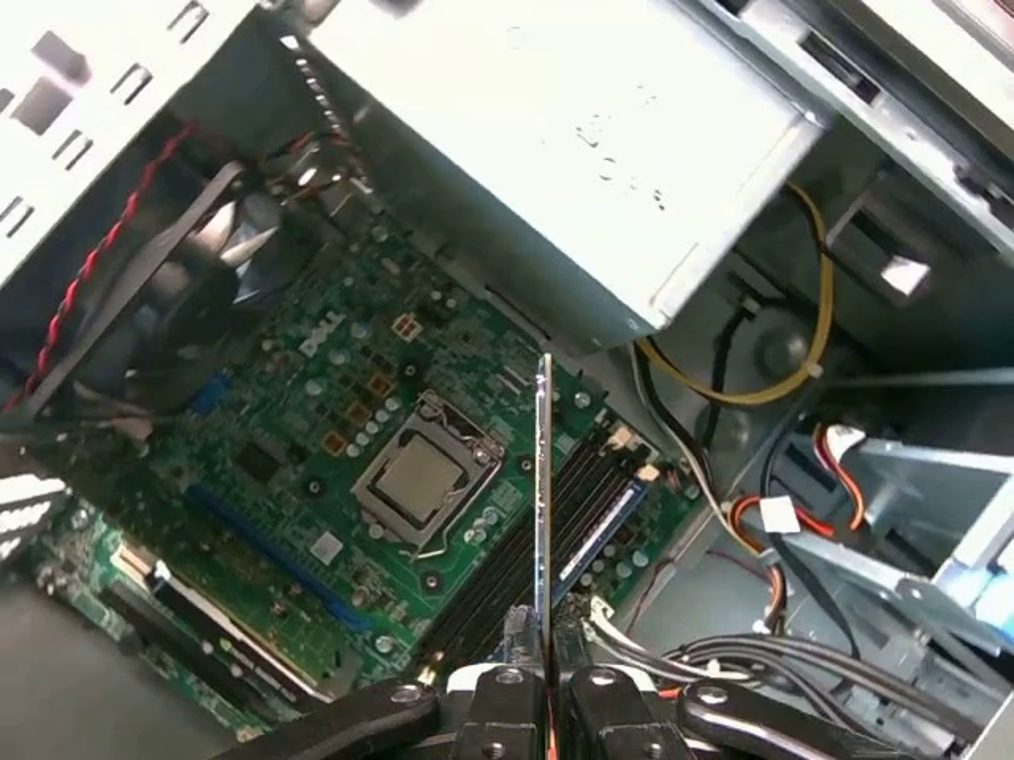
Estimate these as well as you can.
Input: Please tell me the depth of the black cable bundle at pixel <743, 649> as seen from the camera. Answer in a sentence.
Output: The black cable bundle at pixel <743, 649> has a depth from the camera of 266 mm.
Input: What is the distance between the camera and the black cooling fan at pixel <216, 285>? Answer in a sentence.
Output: In camera coordinates, the black cooling fan at pixel <216, 285> has a depth of 212 mm.
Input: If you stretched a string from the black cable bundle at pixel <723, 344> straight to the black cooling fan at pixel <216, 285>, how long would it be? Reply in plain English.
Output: Straight-line distance, the black cable bundle at pixel <723, 344> to the black cooling fan at pixel <216, 285>: 245 mm.
